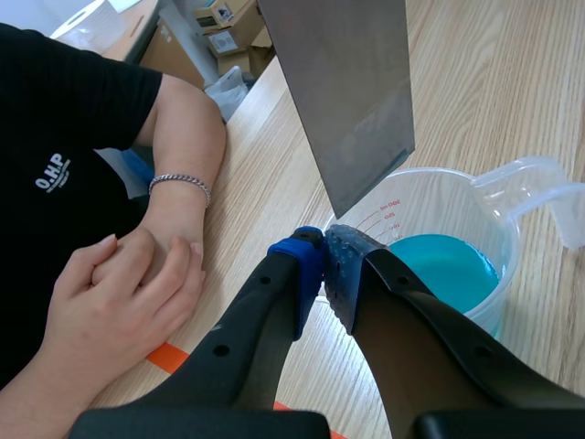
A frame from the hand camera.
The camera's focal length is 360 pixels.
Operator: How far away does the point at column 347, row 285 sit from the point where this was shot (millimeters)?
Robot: Approx. 103 millimeters.
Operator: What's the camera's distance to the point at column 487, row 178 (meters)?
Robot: Approx. 0.172 meters.
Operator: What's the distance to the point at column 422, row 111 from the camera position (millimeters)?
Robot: Approx. 345 millimeters.
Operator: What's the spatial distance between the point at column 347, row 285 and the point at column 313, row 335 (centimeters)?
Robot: Approx. 16.8 centimeters.
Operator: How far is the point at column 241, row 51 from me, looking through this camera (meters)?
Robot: Approx. 1.787 meters.
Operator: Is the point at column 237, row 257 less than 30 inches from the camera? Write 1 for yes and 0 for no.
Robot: 1
